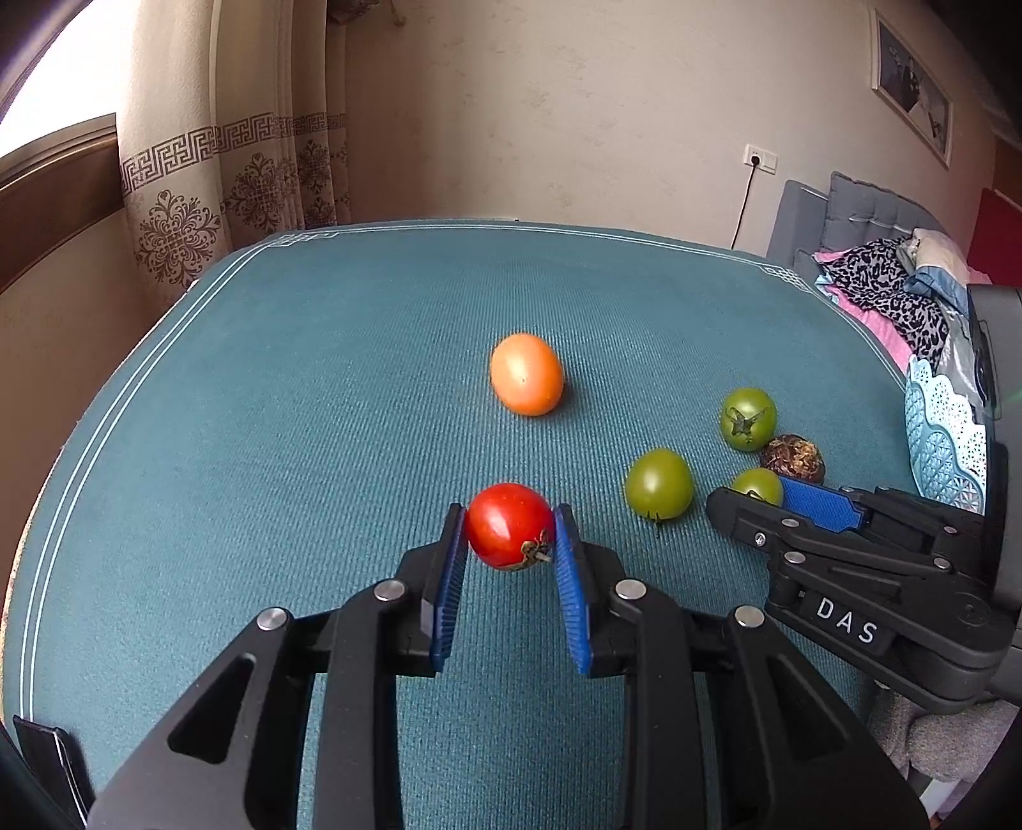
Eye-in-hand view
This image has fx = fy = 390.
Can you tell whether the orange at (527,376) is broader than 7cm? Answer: No.
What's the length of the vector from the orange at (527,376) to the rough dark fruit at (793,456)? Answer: Approximately 14.5cm.
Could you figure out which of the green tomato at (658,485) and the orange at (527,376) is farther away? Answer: The orange.
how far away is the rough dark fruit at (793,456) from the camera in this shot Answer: Approximately 16.3cm.
